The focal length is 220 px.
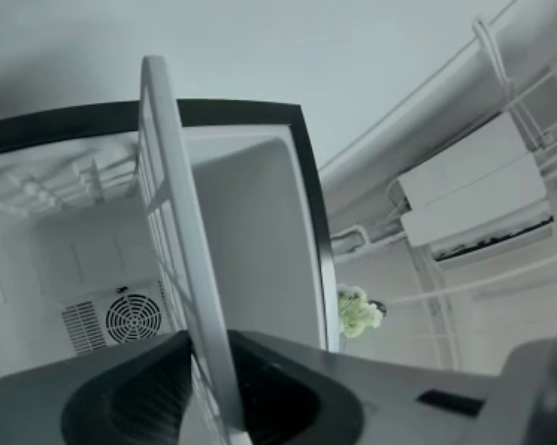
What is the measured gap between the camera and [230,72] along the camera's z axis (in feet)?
1.39

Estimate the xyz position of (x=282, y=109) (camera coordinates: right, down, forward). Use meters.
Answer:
(0.007, -0.085, 0.165)

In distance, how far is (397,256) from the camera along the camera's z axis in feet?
8.41

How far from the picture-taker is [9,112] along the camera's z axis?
0.615 feet

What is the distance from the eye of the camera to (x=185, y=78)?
37.8 cm

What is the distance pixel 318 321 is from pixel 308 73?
58.1cm

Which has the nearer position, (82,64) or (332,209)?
(82,64)

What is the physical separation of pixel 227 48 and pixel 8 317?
54.7cm

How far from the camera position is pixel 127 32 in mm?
230

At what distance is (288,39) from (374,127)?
2.546ft

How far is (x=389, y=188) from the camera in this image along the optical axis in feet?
6.74

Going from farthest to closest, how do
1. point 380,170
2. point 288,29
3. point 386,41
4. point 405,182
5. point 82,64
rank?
1. point 380,170
2. point 405,182
3. point 386,41
4. point 288,29
5. point 82,64

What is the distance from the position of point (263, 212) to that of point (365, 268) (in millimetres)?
3105

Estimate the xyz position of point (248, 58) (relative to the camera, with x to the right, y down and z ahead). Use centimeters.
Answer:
(-4.3, -34.1, 41.1)

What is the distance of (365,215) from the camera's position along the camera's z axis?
2.60 metres

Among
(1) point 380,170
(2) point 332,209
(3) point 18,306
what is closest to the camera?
(3) point 18,306

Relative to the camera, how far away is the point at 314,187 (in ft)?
0.61

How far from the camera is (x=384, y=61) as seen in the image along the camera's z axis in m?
0.61

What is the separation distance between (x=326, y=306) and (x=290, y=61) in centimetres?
52.1

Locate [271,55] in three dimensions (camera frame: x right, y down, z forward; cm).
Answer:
(0.4, -35.6, 42.9)

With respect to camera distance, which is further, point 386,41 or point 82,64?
point 386,41

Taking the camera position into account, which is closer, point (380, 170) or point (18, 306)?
point (18, 306)

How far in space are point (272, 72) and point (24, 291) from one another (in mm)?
610
